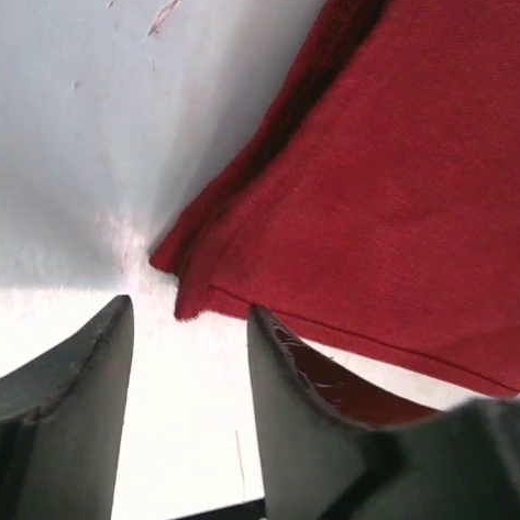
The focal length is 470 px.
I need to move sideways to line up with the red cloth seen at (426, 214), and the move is 0.090 metres to the right.
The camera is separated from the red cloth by 0.179 metres.
